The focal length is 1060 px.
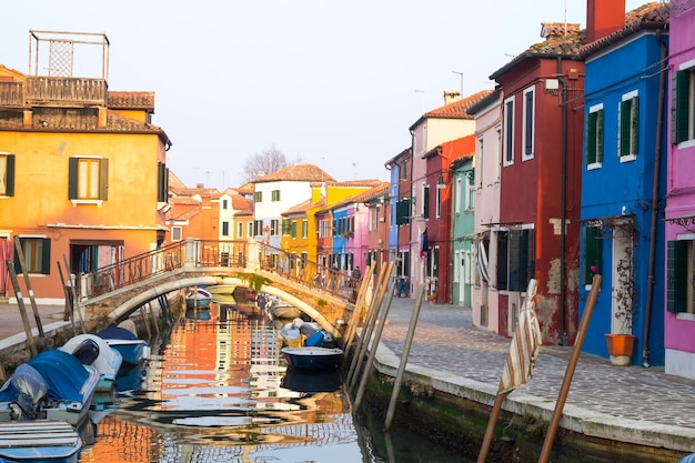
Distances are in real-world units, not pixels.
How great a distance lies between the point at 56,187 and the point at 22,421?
22.4 metres

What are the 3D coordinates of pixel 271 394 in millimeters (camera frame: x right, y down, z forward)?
(-1562, 3352, 21797)

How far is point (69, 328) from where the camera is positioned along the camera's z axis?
86.0 ft

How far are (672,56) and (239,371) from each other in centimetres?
1373

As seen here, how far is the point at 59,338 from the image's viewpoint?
971 inches

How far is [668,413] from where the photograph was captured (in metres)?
11.6

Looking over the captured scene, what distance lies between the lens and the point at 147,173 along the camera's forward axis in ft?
119

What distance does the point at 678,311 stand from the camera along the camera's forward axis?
15539 mm

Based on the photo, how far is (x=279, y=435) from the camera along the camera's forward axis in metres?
16.8

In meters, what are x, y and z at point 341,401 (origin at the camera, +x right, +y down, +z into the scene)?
(-0.12, 3.32, 20.77)

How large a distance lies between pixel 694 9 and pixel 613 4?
19.2ft

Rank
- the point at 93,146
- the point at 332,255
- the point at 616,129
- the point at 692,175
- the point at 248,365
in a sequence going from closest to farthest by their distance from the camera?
the point at 692,175 < the point at 616,129 < the point at 248,365 < the point at 93,146 < the point at 332,255

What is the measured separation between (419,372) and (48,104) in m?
23.4

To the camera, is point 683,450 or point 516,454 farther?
point 516,454

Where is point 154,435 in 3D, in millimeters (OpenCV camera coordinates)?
(-3017, 3200, 16625)

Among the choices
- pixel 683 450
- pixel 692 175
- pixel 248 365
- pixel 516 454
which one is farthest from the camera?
pixel 248 365

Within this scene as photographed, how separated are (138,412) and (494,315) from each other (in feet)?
30.8

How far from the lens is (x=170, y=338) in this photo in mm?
35562

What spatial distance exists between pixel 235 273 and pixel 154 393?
6930mm

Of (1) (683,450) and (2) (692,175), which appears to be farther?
(2) (692,175)

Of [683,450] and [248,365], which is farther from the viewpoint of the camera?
[248,365]

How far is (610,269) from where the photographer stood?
18.6 metres

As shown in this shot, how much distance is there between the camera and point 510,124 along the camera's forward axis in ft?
76.6
